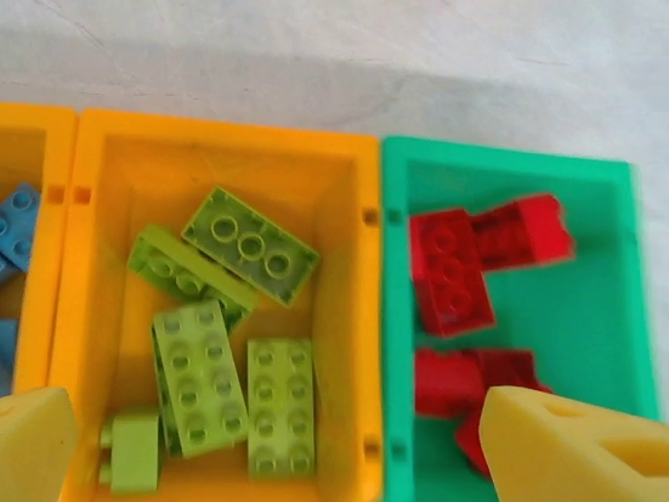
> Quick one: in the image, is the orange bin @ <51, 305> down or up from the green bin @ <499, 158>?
down
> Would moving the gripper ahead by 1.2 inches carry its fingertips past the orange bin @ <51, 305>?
no
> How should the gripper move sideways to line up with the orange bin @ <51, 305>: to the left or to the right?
left
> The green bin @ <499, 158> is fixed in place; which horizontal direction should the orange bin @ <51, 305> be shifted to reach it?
right
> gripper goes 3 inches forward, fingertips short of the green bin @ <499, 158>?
yes
